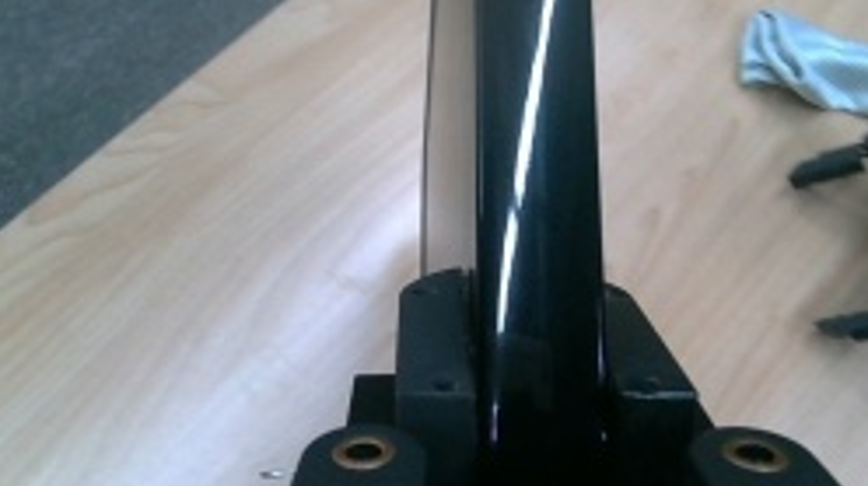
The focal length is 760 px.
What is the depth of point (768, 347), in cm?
44.2
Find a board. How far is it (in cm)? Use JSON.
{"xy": [533, 117], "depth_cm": 8.9}
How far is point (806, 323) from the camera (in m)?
0.449
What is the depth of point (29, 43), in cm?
113.3
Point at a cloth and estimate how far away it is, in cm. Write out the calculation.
Pixel: (838, 61)
Edges: (836, 109), (856, 39)
Size in pixels = √((856 − 836)² + (109 − 39)²) = 73 px
Actual size ≈ 4.5 cm
Distance = focal length × actual size ÷ size in pixels = 760 × 4.5 ÷ 73 = 46.8 cm
